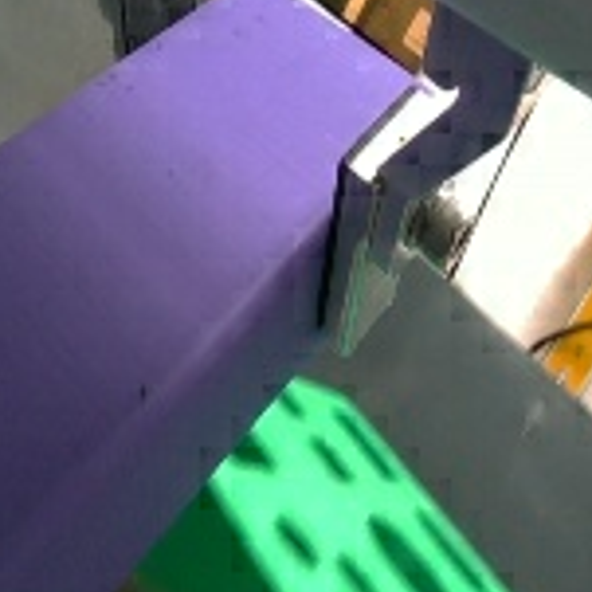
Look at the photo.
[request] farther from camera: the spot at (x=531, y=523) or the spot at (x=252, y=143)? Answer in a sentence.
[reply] That's the spot at (x=531, y=523).
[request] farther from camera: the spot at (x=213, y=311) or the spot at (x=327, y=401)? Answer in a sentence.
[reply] That's the spot at (x=327, y=401).
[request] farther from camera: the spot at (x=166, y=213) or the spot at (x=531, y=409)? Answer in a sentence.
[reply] That's the spot at (x=531, y=409).
